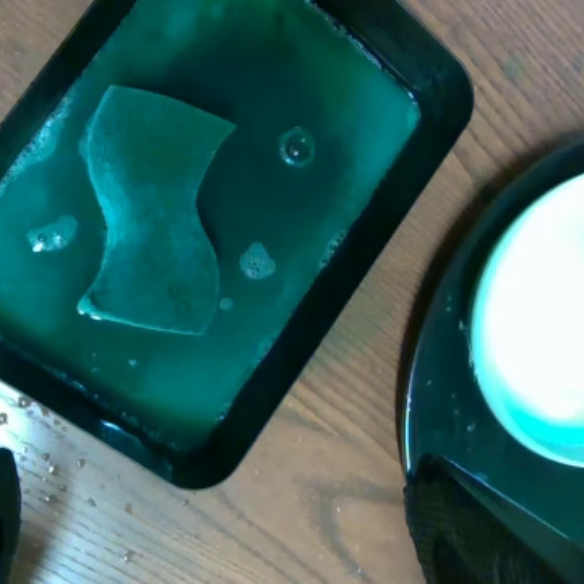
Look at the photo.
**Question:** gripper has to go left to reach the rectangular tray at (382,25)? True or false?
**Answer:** False.

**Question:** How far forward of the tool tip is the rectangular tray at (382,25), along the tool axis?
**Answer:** 25.7 cm.

